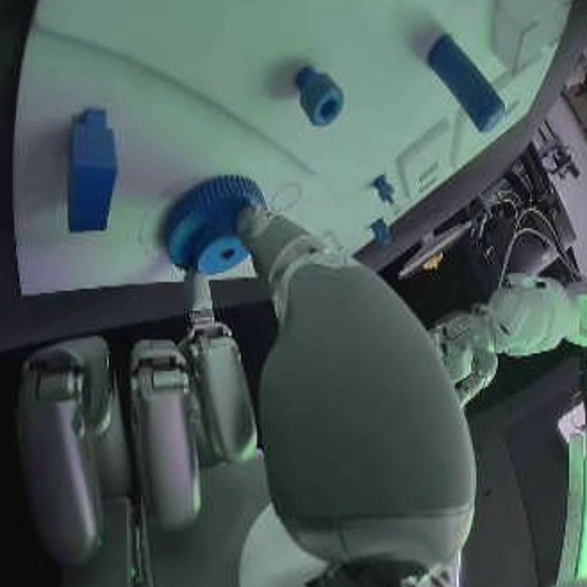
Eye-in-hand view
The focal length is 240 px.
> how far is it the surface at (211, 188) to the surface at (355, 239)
Measured in 3D, the distance from the surface at (211, 188) to the surface at (355, 239) is 249 mm.
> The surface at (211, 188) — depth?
Measured from the camera, the surface at (211, 188) is 109 mm away.
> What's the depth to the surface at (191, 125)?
The camera's distance to the surface at (191, 125) comes out to 80 mm.
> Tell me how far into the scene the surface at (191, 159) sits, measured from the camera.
In camera coordinates, the surface at (191, 159) has a depth of 93 mm.
